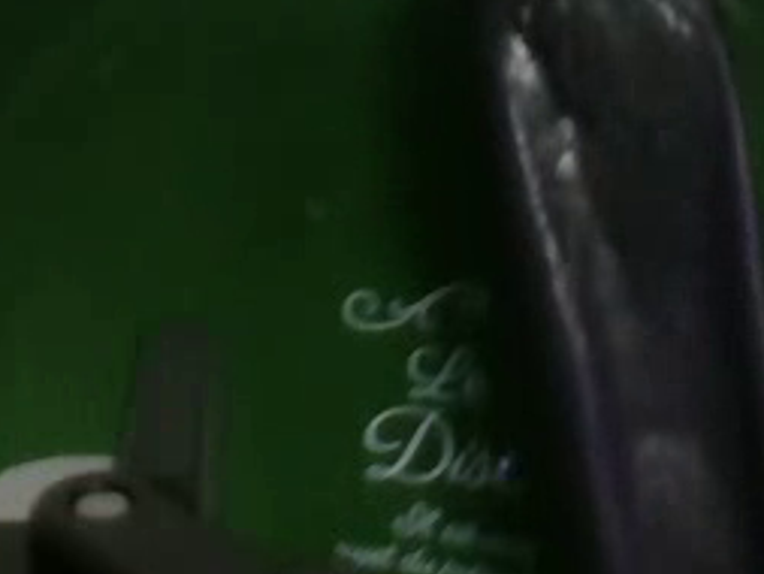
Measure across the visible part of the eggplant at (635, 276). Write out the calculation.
Actual span ≈ 3.5 cm
Edge pixels: (518, 294), (760, 259)
Span in the image = √((760 - 518)² + (294 - 259)²) = 245 px
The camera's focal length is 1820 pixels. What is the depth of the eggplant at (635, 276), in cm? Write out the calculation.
Distance from the camera = focal length × actual span / span in the image = 1820 × 3.5 / 245 = 26.0 cm
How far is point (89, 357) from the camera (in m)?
0.283
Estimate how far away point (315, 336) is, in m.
0.284
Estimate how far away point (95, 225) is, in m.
0.285
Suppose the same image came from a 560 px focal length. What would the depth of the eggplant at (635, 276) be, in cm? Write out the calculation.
Distance from the camera = focal length × actual span / span in the image = 560 × 3.5 / 245 = 8.0 cm
